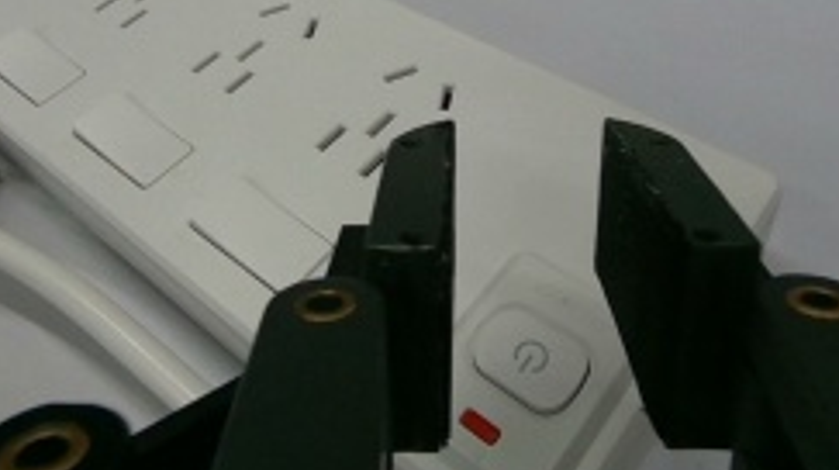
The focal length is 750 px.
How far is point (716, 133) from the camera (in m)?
0.185
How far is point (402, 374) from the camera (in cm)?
7.6
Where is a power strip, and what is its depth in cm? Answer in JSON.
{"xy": [198, 81], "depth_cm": 17.7}
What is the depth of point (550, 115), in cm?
16.0
